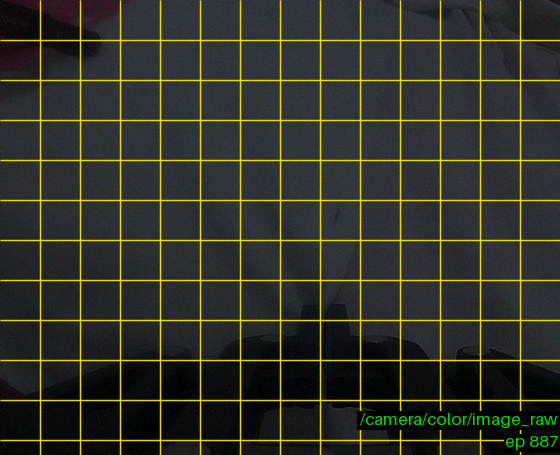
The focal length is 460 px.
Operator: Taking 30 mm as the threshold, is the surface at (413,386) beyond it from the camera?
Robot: yep
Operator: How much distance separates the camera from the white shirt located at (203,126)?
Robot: 225 mm
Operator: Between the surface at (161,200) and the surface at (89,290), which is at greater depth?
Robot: the surface at (161,200)
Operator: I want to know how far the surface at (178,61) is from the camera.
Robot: 272 mm
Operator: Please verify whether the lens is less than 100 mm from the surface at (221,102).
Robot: nope
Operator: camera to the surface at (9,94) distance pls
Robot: 241 mm
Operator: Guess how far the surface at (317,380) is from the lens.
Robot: 92 mm
